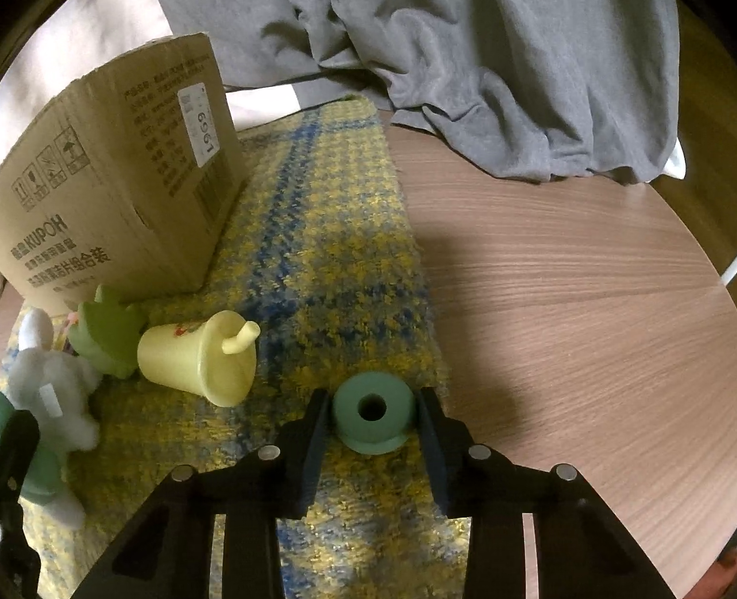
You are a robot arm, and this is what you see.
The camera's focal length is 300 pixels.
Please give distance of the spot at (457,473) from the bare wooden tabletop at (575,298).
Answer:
Approximately 15.3 cm.
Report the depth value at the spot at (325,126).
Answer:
31.0 cm, roughly.
